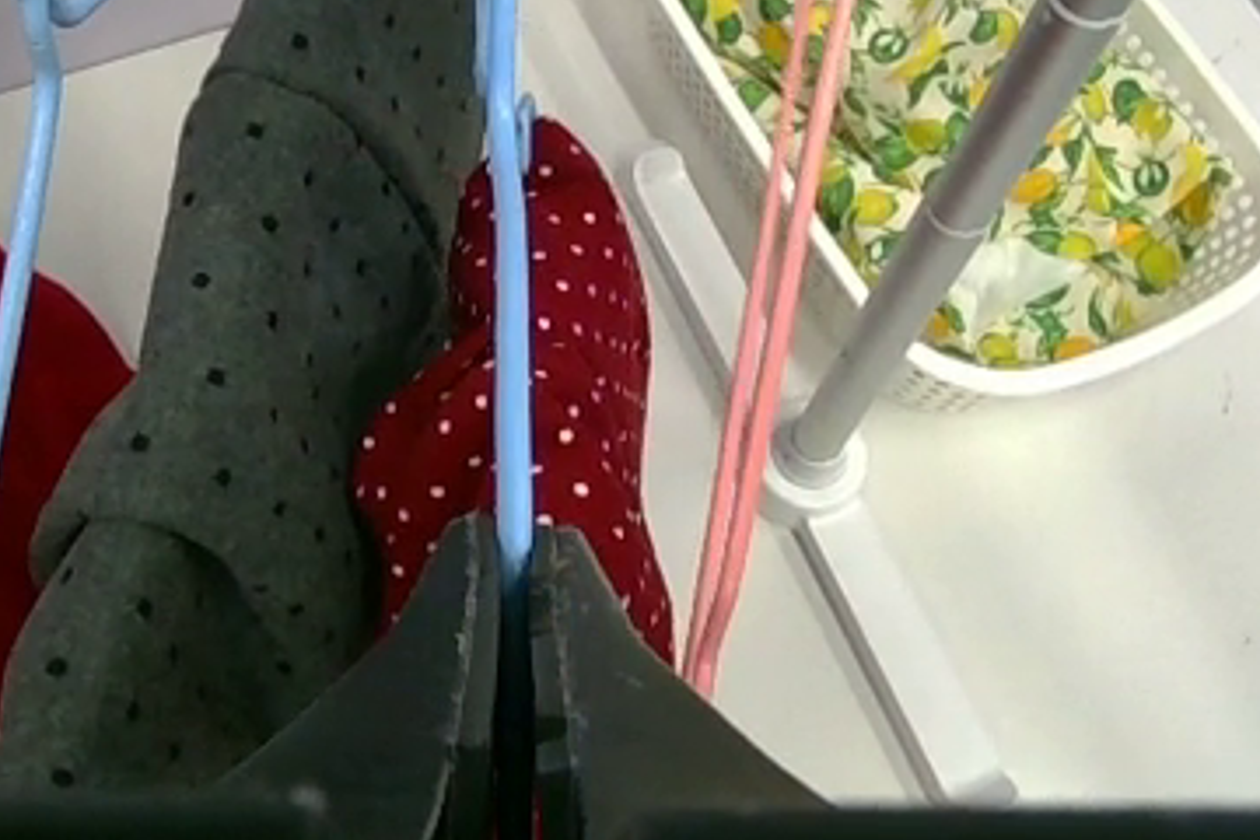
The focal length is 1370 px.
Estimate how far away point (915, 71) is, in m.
0.632
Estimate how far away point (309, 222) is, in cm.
33.7
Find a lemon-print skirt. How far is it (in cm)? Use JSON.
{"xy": [1097, 232], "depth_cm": 69.0}
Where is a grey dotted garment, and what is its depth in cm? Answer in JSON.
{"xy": [204, 565], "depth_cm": 29.3}
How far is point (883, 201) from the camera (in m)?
0.618
